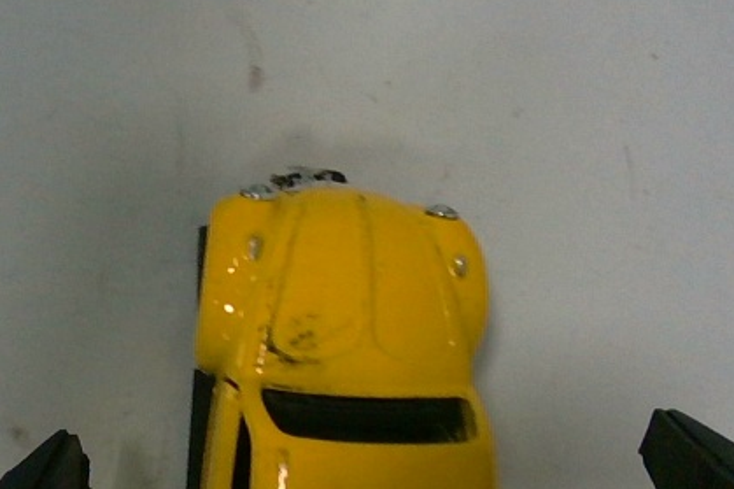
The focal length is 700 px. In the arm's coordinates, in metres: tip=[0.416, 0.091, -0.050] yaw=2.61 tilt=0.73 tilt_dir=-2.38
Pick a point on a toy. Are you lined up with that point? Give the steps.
Toy: at (340, 484)
Going straight down, the gripper lands at: (333, 436)
Gap right in the picture ≈ -0.001 m
Gap up in the picture ≈ -0.006 m
Picture right, in the arm's axes = (cos(yaw), sin(yaw)) = (cos(2.61), sin(2.61)) = (-0.862, 0.507)
Picture up, in the arm's axes = (-sin(yaw), cos(yaw)) = (-0.507, -0.862)
Move = gap right · picture right + gap up · picture up = -0.001 · (-0.862, 0.507) + (-0.006) · (-0.507, -0.862) = (0.004, 0.005) m
New position = tip + move = (0.416, 0.091) + (0.004, 0.005) = (0.420, 0.096) m
Length of the move = √(0.004² + 0.005²) = 0.006 m
Lined up (within 0.02 m)? 0.006 < 0.02, so yes
